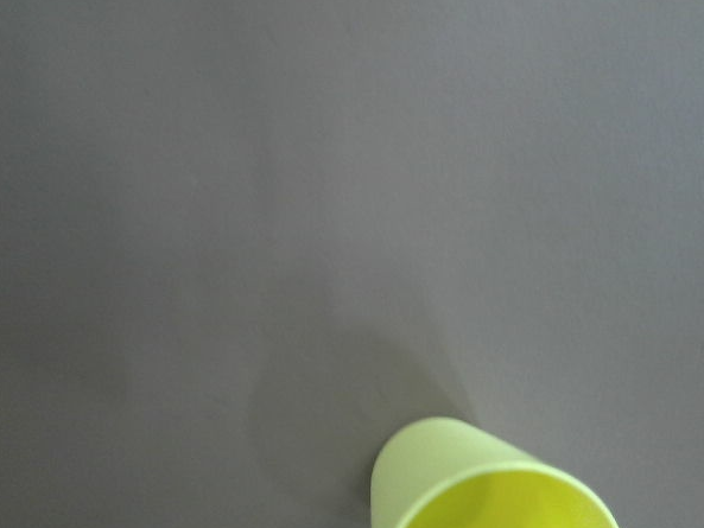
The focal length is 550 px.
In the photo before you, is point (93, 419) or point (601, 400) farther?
point (601, 400)

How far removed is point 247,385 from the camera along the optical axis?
23.2 cm

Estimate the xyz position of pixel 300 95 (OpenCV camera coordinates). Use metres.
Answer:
(-0.021, -0.071, 0.233)

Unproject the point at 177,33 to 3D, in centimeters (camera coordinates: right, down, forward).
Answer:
(-7.1, -9.4, 22.7)

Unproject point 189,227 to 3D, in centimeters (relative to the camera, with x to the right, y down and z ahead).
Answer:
(-6.7, -1.5, 22.9)

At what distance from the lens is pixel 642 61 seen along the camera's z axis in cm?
24.9

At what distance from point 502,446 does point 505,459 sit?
0.98 inches

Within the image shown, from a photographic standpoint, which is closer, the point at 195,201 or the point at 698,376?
the point at 195,201

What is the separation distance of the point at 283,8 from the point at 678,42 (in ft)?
0.585

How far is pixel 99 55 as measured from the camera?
22.4 centimetres

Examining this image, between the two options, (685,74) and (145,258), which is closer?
(145,258)

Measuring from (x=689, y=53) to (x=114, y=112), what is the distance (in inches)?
9.99

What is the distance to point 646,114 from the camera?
250 millimetres

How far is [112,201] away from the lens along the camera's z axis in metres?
0.225

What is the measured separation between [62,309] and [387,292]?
13.4 centimetres

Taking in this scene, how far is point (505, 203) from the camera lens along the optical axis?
243mm

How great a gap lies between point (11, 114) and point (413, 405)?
20.4cm

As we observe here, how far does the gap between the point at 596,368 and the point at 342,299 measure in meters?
0.119

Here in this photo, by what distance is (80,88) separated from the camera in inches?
8.81

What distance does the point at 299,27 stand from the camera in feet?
0.763

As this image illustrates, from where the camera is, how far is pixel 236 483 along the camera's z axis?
0.231 meters
